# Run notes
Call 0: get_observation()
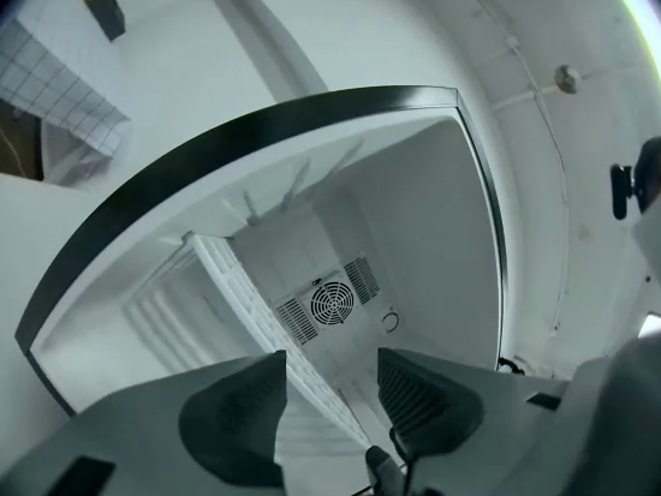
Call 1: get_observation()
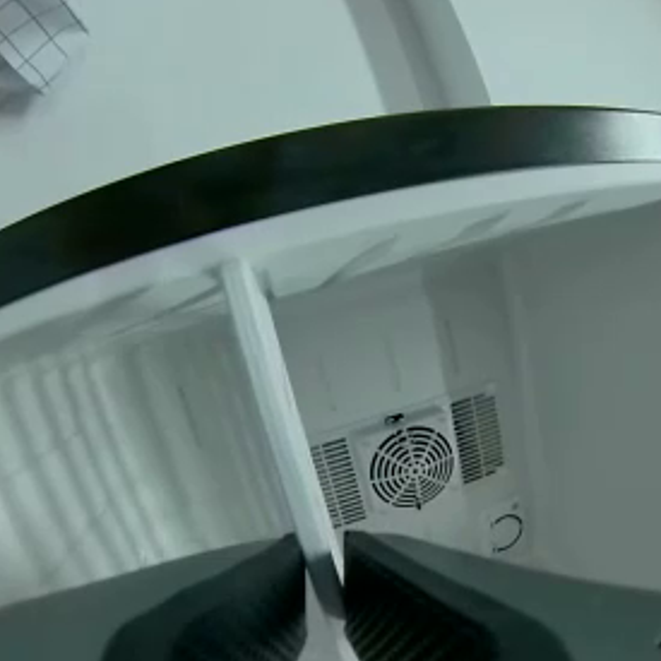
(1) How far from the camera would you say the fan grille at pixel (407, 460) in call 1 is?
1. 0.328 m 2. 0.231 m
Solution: 1
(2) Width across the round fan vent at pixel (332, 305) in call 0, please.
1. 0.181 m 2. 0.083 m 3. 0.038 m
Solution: 2
